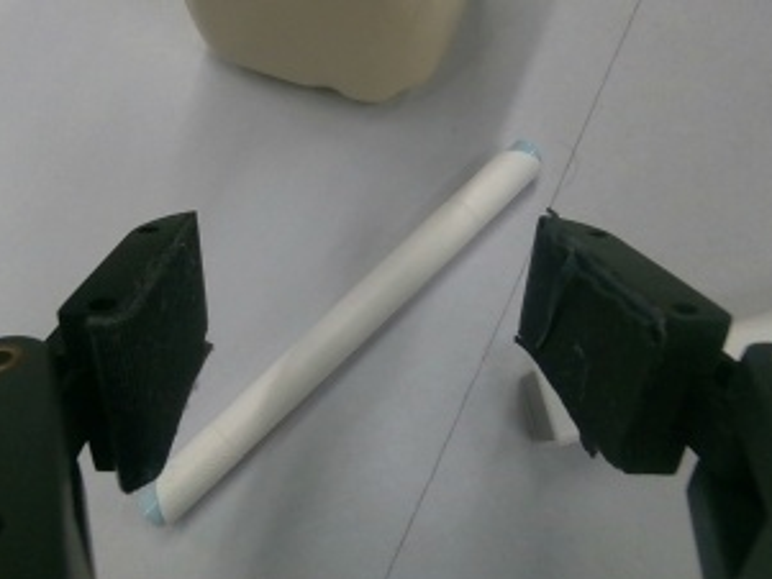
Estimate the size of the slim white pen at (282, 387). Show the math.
True size ≈ 14.6 cm
Endpoints: (147, 516), (534, 149)
Size in pixels = √((534 - 147)² + (516 - 149)²) = 533 px
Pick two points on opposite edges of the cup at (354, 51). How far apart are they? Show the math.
True size ≈ 7.2 cm
Endpoints: (214, 51), (444, 51)
Size in pixels = 444 - 214 = 230 px
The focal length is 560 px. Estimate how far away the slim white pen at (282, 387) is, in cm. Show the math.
Distance = focal length × true size / size in pixels = 560 × 14.6 / 533 = 15.3 cm
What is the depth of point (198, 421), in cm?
15.7
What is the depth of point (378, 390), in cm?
15.6
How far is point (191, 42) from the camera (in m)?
0.193
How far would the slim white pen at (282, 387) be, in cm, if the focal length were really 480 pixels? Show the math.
Distance = focal length × true size / size in pixels = 480 × 14.6 / 533 = 13.1 cm
